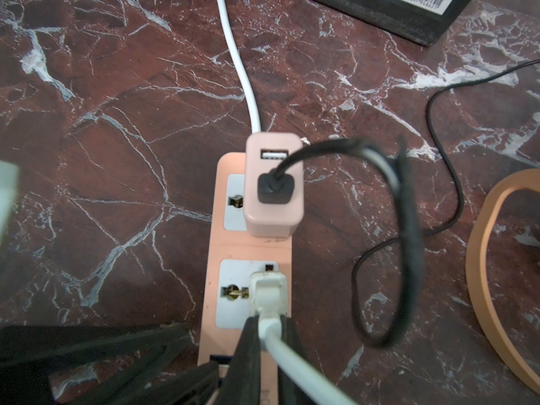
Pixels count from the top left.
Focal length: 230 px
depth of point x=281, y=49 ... 208 millimetres
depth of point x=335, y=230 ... 169 millimetres
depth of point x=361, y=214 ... 172 millimetres
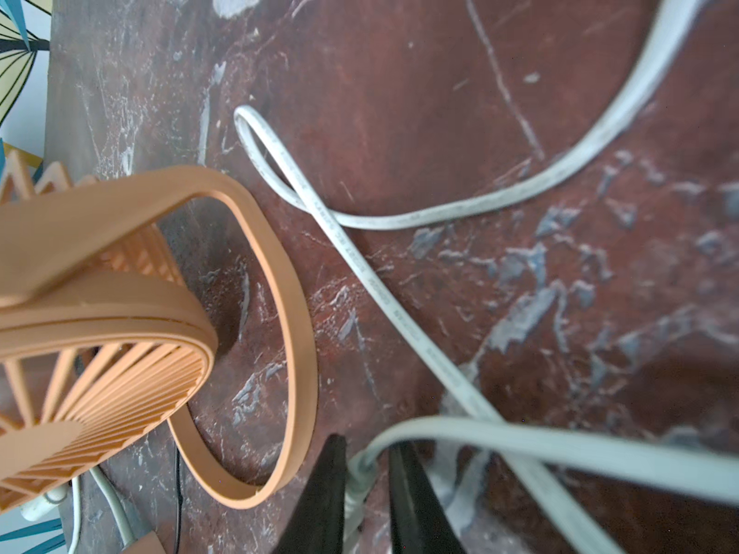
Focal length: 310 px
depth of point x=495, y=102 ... 78 millimetres
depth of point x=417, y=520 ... 66 millimetres
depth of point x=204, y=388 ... 183 millimetres
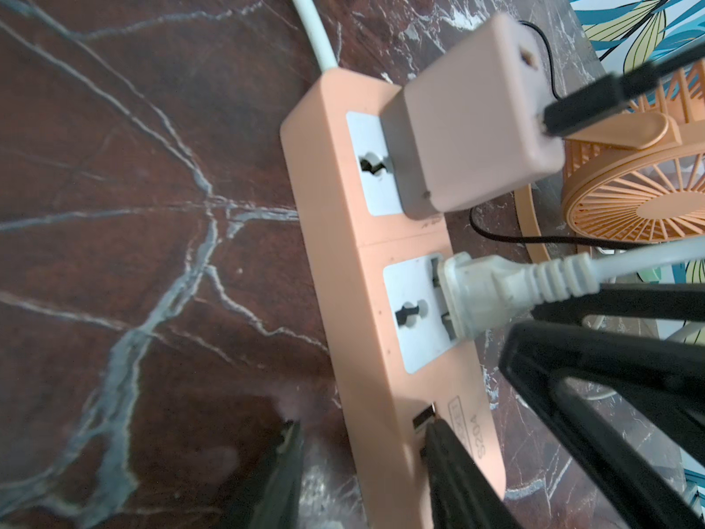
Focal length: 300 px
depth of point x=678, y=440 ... 73 millimetres
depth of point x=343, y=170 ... 93 millimetres
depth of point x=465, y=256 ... 106 millimetres
